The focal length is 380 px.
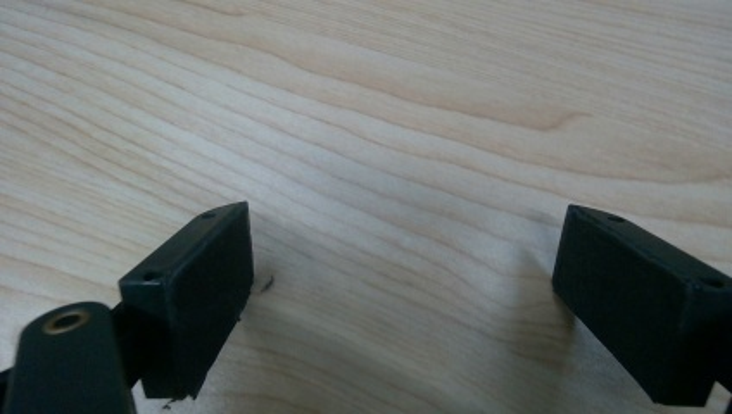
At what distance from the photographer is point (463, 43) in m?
0.144

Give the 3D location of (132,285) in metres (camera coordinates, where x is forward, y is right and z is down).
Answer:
(0.060, -0.037, 0.012)

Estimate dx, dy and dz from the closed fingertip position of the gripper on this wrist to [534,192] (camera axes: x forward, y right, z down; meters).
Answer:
(0.001, 0.042, -0.013)

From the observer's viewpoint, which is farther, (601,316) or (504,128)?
(504,128)

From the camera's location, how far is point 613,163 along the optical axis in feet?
0.388

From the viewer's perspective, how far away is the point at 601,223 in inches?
3.02

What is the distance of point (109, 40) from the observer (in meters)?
0.146

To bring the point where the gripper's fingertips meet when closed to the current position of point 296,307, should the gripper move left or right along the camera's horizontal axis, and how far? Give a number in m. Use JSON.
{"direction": "left", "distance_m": 0.027}

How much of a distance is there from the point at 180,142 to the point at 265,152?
0.029 metres

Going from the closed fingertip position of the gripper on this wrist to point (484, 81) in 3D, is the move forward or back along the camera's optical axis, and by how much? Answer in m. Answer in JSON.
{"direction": "forward", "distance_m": 0.022}

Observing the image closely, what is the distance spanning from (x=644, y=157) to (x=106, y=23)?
20.5 cm

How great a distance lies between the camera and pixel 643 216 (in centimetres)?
10.9

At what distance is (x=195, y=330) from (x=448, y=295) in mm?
61

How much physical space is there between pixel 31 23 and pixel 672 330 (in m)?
0.225

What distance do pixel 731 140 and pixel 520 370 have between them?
0.107 meters

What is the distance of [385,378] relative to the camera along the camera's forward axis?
9.0cm

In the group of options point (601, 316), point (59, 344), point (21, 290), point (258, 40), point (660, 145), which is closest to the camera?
point (59, 344)

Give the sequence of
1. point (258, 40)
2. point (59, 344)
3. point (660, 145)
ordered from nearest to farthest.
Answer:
1. point (59, 344)
2. point (660, 145)
3. point (258, 40)

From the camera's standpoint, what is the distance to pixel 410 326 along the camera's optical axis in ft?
0.312

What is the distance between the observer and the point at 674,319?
0.198ft

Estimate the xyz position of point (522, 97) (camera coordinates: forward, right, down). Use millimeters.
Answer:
(131, 55, -39)

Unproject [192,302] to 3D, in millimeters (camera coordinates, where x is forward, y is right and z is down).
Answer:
(66, -30, 17)

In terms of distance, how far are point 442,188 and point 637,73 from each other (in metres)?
0.091

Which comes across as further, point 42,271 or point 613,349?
point 42,271

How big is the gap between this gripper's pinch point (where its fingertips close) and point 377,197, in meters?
0.013

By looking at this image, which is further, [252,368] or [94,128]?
[94,128]

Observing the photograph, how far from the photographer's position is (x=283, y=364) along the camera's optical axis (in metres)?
0.091
